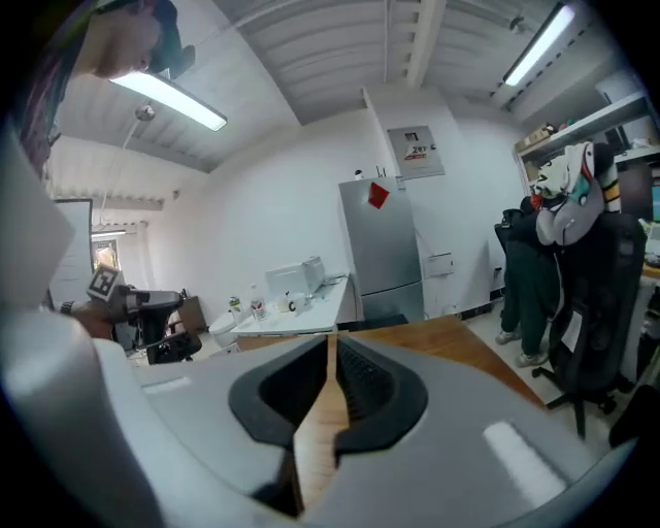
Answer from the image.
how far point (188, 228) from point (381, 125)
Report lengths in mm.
3443 mm
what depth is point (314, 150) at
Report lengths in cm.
166.4 cm
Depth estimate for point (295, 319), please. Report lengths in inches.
30.9 in
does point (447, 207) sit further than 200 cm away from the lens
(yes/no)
no
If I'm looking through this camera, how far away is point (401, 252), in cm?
111.0 cm
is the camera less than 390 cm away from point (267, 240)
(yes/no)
yes
